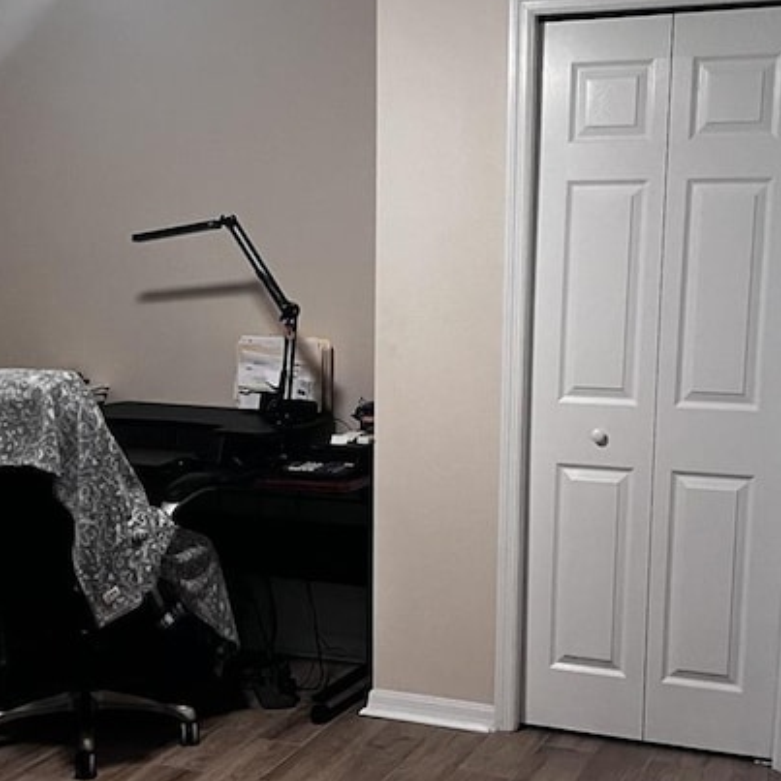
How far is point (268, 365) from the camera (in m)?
4.637
